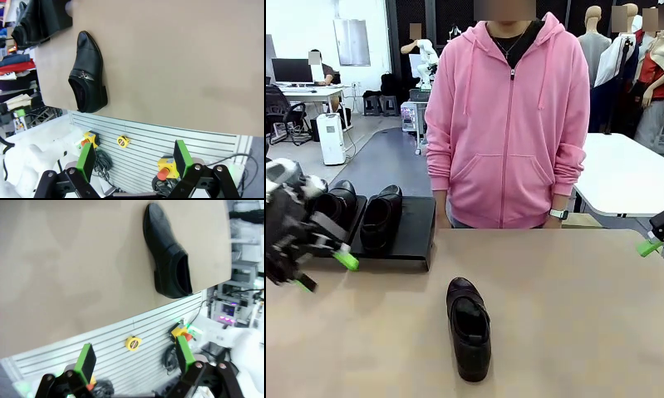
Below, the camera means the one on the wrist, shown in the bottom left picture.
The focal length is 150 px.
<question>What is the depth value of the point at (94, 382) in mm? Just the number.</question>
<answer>483</answer>
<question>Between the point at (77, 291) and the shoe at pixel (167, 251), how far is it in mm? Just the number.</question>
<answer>223</answer>
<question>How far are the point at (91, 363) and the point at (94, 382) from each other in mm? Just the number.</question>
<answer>442</answer>
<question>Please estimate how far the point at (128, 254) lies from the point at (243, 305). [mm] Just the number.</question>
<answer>2663</answer>
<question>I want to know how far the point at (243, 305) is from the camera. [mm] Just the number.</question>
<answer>2150</answer>
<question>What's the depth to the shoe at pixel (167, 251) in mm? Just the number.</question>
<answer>332</answer>
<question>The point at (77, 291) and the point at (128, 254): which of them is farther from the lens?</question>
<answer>point at (128, 254)</answer>
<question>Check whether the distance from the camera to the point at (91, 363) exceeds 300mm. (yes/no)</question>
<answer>No</answer>
